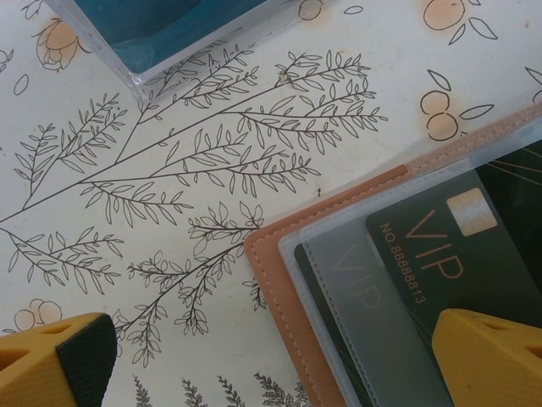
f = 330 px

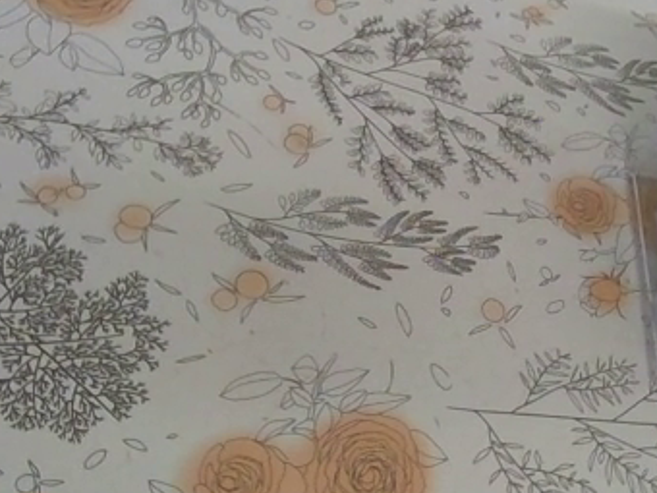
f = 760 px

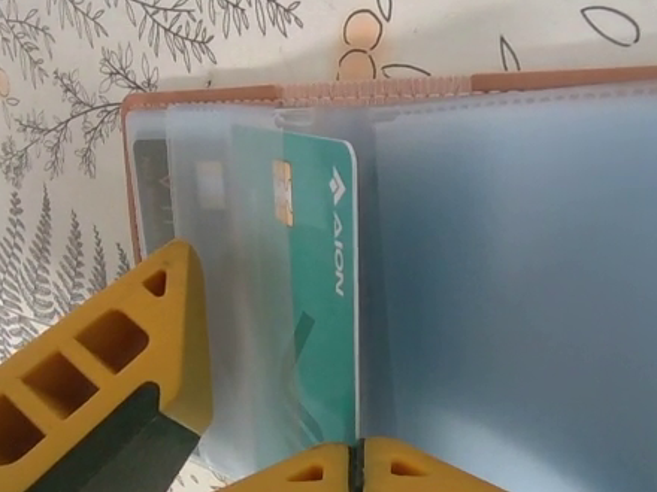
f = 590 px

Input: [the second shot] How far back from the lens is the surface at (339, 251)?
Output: 28.7 centimeters.
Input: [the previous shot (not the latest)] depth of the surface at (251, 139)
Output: 30.0 centimeters.
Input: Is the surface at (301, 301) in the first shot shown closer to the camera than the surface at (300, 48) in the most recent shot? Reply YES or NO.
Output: YES.
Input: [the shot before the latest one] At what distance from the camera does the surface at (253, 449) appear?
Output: 25.6 centimeters.
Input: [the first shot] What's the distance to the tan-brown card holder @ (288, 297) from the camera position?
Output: 10.8 centimeters.
